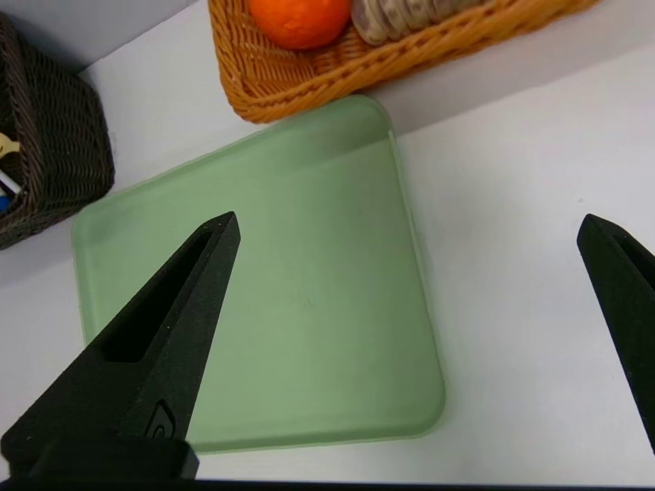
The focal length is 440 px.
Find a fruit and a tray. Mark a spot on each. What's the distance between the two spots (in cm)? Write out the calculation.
Fruit: at (302, 24), depth ≈ 30.7 cm
Tray: at (324, 369), depth ≈ 36.6 cm
Offset across the image ≈ 25.6 cm
Depth offset = 36.6 - 30.7 = 5.9 cm
Distance = √(offset across the image² + depth offset²) = √(25.6² + 5.9²) = 26.3 cm
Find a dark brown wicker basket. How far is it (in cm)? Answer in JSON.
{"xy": [26, 91], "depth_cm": 39.1}
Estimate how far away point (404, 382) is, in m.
0.338
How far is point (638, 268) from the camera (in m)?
0.095
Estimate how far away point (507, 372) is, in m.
0.309
